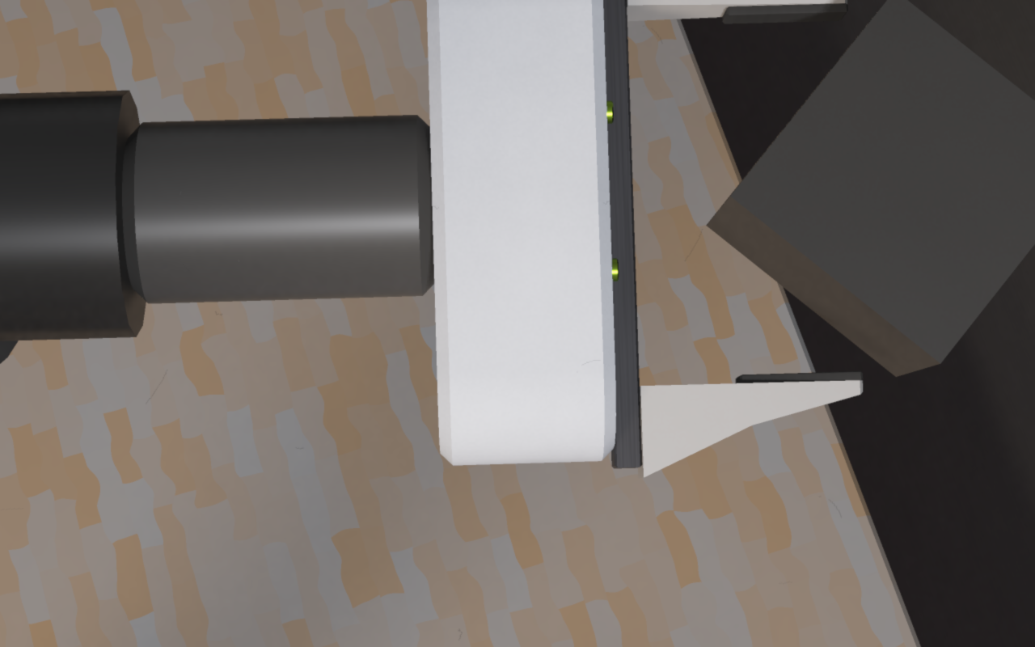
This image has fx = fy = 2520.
Query: Is pixel (45, 85) less than 70 centimetres from the camera? Answer yes or no.
Result: No.
Query: Could you estimate how far pixel (268, 319) is from the camera, in centimetres? Round it. Say it as you would aloud.
Result: Ninety-five centimetres.
Query: Estimate the distance that separates pixel (285, 144) and pixel (45, 85). (Unit: centimetres) Round it. Say it as you would aloud.
Result: Forty-eight centimetres.
Query: is the camera less than 55 centimetres away from pixel (264, 370)
Answer yes or no.
Result: No.
Query: In terms of distance to the camera, which is greater: pixel (0, 90) or pixel (270, 204)?
Result: Pixel (0, 90).
Query: I want to know how far pixel (285, 144) is from the camera. (Unit: centimetres) Round it. Say it as you would aloud.
Result: Fifty-four centimetres.
